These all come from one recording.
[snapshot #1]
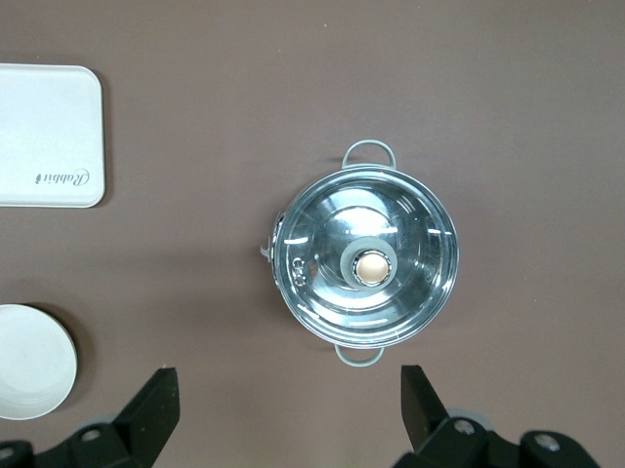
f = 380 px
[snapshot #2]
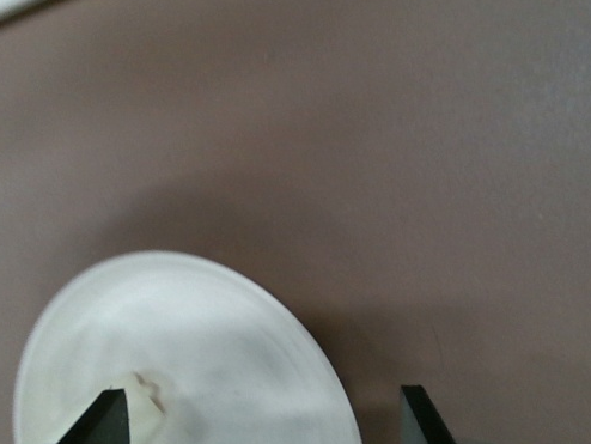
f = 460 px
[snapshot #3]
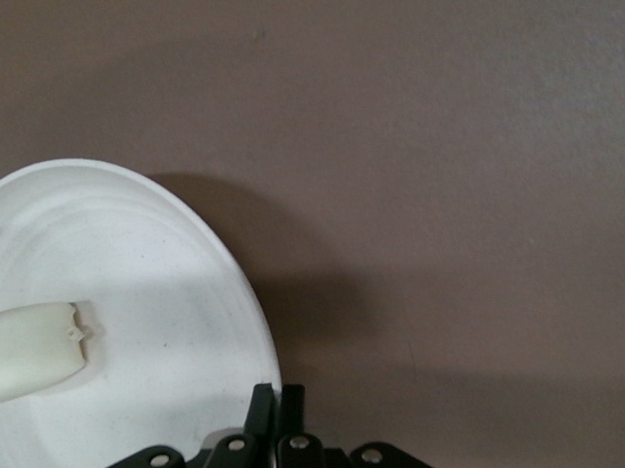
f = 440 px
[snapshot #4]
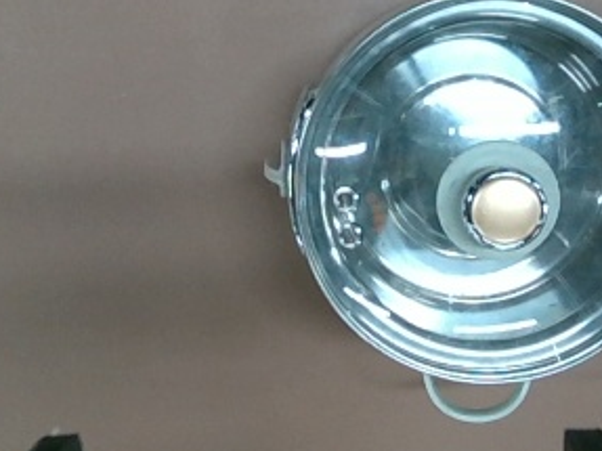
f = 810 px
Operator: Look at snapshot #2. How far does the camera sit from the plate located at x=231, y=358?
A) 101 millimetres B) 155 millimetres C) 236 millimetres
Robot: C
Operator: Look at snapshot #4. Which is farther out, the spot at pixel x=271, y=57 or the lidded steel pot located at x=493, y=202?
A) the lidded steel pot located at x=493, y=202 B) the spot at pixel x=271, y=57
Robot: B
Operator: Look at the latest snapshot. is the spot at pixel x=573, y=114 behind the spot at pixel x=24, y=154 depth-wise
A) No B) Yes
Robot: A
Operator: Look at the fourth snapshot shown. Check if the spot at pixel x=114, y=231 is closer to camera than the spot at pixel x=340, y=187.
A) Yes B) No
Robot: B
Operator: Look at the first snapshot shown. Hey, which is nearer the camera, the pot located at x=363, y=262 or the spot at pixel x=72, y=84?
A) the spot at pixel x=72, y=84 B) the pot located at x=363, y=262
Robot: B
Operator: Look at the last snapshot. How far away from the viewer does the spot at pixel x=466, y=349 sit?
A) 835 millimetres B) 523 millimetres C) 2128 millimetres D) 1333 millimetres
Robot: B
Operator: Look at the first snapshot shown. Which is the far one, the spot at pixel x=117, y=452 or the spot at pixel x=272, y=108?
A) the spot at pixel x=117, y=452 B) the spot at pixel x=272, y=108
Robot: B
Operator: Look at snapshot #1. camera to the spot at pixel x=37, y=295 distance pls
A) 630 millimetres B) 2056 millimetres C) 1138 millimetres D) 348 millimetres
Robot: A
